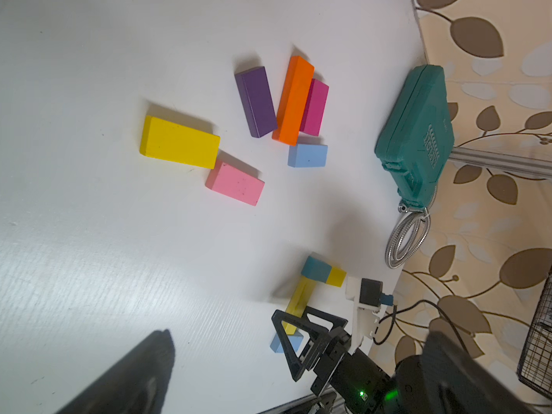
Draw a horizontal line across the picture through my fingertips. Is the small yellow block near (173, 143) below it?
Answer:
no
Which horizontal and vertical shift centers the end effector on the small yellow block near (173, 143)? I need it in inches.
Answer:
4.1 inches to the left, 1.1 inches up
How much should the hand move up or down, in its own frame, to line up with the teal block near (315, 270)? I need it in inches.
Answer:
7.7 inches down
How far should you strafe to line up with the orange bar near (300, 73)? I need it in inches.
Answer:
0.1 inches to the right
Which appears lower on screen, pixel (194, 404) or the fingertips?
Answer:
pixel (194, 404)
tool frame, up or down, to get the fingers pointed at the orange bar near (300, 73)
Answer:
up
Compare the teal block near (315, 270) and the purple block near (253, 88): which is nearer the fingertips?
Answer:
the purple block
